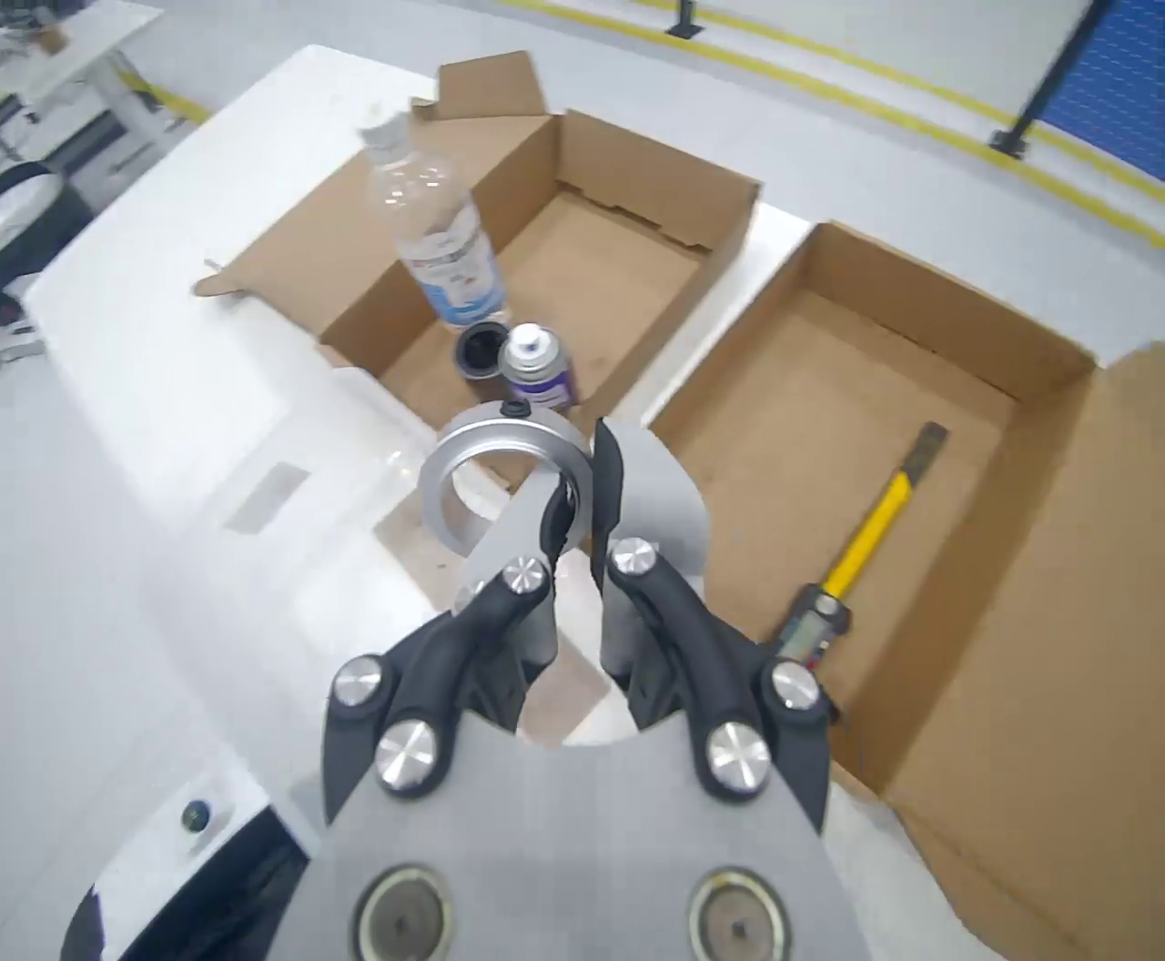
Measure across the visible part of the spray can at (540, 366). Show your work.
Actual span ≈ 4.0 cm
Opposite edges: (508, 381), (567, 355)
Span in pixels = sqrt((567 - 508)^2 + (381 - 355)^2) = 64 px
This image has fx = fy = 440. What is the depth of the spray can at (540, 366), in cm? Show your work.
Depth = focal length * actual span / span in pixels = 440 * 4.0 / 64 = 27.5 cm
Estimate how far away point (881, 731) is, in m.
0.233
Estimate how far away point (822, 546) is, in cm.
30.6
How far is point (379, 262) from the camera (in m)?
0.366
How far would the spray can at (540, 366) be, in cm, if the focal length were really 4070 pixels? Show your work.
Depth = focal length * actual span / span in pixels = 4070 * 4.0 / 64 = 254.4 cm
